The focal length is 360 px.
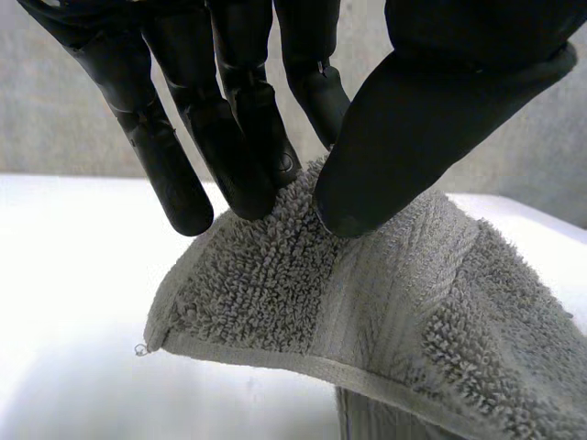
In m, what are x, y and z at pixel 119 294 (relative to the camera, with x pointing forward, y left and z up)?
(0.339, 0.165, -0.068)

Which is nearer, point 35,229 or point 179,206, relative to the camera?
point 179,206

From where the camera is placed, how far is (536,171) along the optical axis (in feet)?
3.225

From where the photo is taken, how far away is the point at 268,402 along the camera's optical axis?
0.822ft

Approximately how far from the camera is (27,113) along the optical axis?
0.587 m

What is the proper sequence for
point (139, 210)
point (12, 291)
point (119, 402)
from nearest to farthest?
point (119, 402)
point (12, 291)
point (139, 210)

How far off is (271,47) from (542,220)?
0.687m

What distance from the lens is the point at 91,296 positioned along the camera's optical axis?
332 millimetres

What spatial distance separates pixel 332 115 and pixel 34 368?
0.266 metres

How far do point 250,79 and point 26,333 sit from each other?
27.8cm

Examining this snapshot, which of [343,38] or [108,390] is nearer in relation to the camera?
[108,390]

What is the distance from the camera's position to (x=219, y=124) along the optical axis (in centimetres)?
12.0

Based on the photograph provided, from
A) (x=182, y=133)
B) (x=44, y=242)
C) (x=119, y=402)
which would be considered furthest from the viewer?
(x=182, y=133)

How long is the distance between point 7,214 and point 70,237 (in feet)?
0.375

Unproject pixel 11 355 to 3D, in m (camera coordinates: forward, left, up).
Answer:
(0.259, 0.205, -0.096)

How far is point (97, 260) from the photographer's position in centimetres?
39.0

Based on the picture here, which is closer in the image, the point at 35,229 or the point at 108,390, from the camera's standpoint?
the point at 108,390

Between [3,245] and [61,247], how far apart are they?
5.8 centimetres

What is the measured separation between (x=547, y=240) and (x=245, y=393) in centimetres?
65.2

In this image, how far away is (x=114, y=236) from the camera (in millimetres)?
445

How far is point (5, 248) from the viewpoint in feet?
1.275

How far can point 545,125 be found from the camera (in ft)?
3.034

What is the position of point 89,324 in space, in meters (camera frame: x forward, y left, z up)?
(0.296, 0.170, -0.085)
